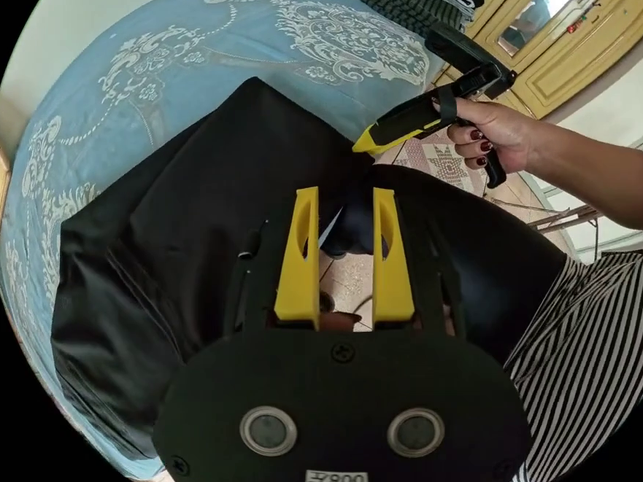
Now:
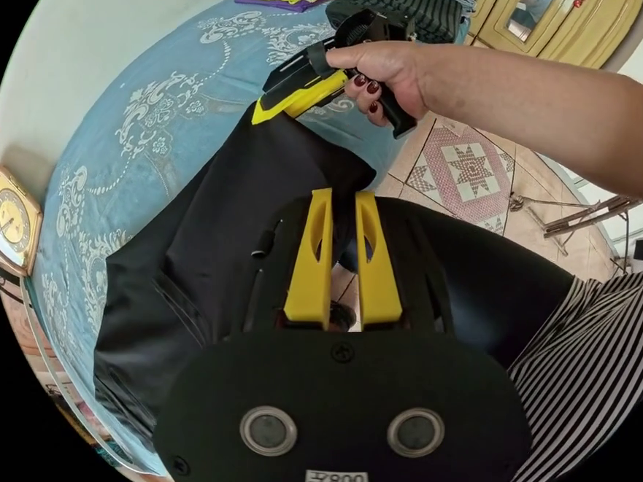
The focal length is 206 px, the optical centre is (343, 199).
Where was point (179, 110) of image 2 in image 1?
[175, 59]
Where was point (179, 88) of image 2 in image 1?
[178, 40]
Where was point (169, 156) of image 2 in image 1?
[159, 102]
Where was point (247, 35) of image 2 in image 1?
[255, 1]
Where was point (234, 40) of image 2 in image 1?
[241, 4]
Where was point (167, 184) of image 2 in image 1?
[152, 132]
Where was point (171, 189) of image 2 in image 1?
[156, 138]
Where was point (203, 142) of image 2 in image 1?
[200, 91]
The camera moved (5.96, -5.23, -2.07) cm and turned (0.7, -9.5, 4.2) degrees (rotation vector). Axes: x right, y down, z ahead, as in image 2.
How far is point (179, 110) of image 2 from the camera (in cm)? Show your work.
Match in image 1: (175, 59)
Lens distortion: too large to triangulate
Depth by eye ≈ 34.1 cm
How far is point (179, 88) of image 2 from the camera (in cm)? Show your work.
Match in image 1: (178, 40)
Lens distortion: too large to triangulate
Depth by eye ≈ 36.5 cm
